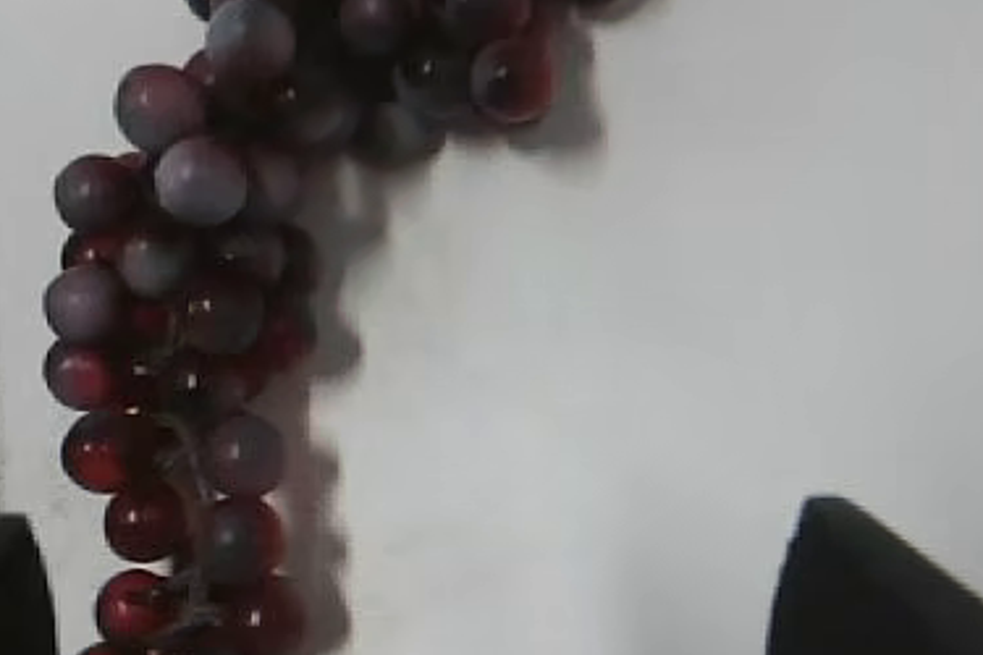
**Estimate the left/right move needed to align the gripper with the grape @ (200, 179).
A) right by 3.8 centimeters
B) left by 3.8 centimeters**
B

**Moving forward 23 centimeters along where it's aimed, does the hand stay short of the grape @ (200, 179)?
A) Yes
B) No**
B

